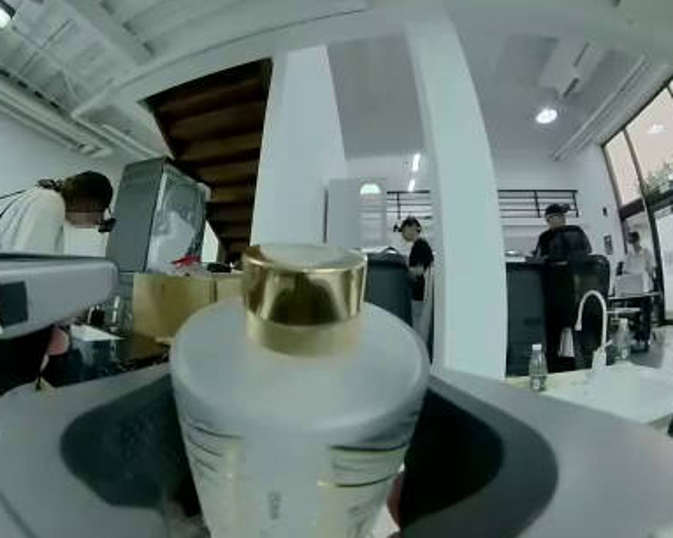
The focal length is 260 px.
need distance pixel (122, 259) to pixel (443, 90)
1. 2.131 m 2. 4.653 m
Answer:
1. 2.131 m
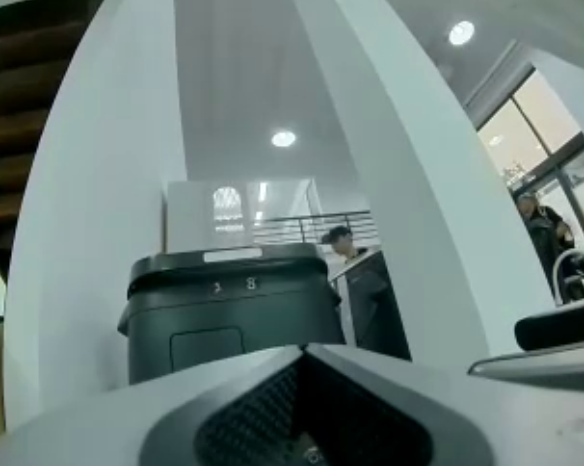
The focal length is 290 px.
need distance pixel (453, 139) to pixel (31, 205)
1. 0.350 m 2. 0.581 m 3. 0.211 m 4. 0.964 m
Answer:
4. 0.964 m
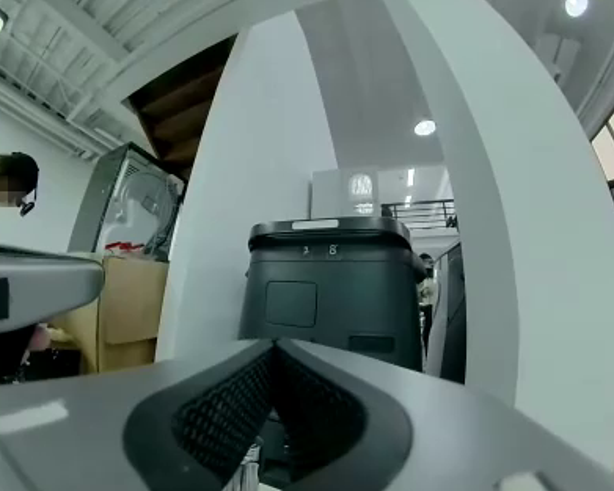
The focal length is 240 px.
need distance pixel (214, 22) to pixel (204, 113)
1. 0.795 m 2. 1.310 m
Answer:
1. 0.795 m
